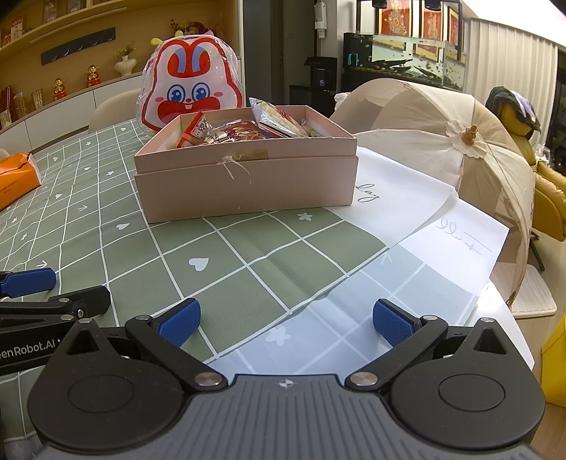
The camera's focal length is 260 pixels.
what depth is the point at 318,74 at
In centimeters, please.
Approximately 203.2 centimeters.
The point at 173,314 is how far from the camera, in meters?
Maybe 0.104 meters.
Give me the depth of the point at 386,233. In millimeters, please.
It's 214 millimeters away.
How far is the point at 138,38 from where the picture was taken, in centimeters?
The point at 138,38 sits about 101.6 centimeters away.
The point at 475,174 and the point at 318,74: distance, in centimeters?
215.5 centimeters or so.
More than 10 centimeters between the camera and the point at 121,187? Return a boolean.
True
